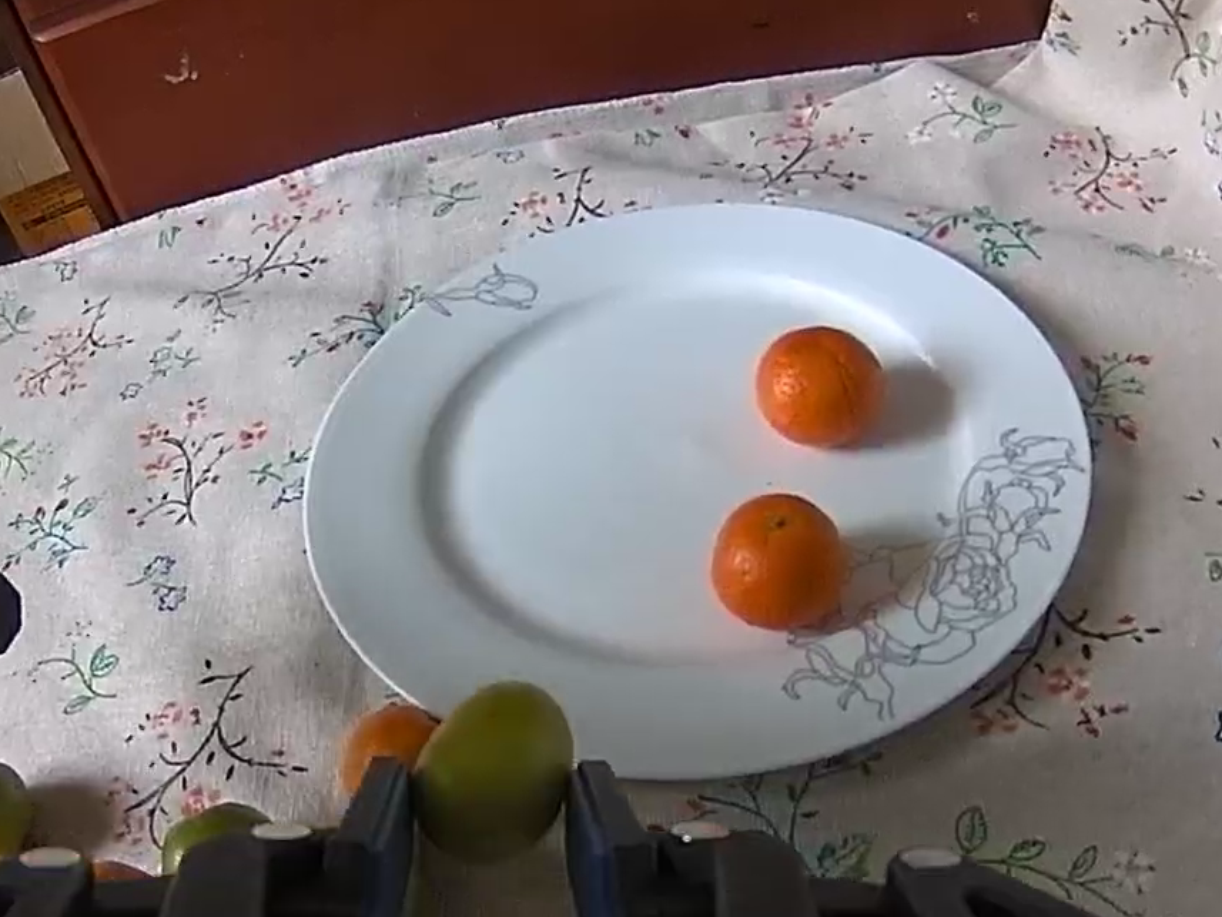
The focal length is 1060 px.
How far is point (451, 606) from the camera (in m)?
0.253
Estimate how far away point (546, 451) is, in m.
0.287
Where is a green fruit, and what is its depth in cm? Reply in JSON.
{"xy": [494, 770], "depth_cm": 13.9}
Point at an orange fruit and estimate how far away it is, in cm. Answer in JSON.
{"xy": [779, 558], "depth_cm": 21.7}
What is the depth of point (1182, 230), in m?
0.290
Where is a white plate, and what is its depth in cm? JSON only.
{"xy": [525, 474], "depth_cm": 28.4}
